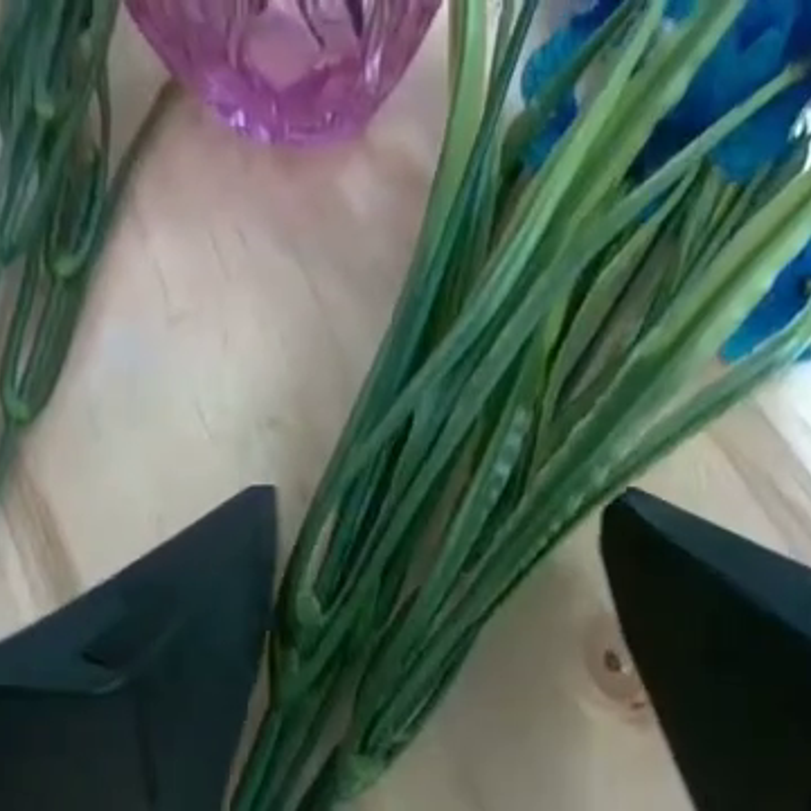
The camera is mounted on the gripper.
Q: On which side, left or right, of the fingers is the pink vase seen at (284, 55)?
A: Left.
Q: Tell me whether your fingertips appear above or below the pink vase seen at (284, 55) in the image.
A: Below.
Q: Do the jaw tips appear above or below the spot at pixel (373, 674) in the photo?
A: Above.
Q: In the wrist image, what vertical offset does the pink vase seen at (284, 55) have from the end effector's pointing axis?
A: Up 6.7 cm.
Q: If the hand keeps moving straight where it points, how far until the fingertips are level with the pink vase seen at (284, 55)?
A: 4.4 cm.
